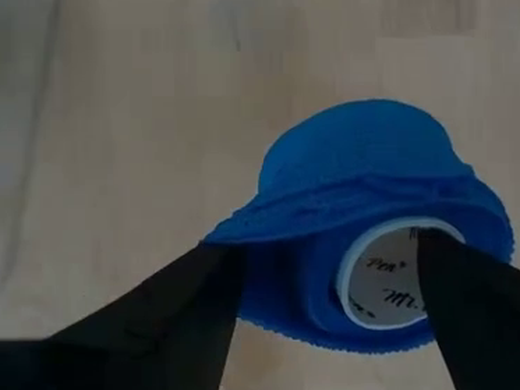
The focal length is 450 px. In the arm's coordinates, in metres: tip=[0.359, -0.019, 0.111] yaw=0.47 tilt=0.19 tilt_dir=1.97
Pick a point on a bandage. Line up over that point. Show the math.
Bandage: pixel (363, 231)
Going straight down, the gripper lands at: (330, 250)
Gap right in the picture ≈ 0.005 m
Gap up in the picture ≈ 0.008 m
Picture right, in the arm's axes = (cos(yaw), sin(yaw)) = (cos(0.47), sin(0.47)) = (0.892, 0.453)
Picture up, in the arm's axes = (-sin(yaw), cos(yaw)) = (-0.453, 0.892)
Move = gap right × picture right + gap up × picture up = 0.005 × (0.892, 0.453) + 0.008 × (-0.453, 0.892) = (0.001, 0.009) m
Target = tip + move = (0.359, -0.019) + (0.001, 0.009) = (0.360, -0.010) m
Length of the move = √(0.001² + 0.009²) = 0.009 m
Lined up before moving (within 0.02 m)? 0.009 < 0.02, so yes
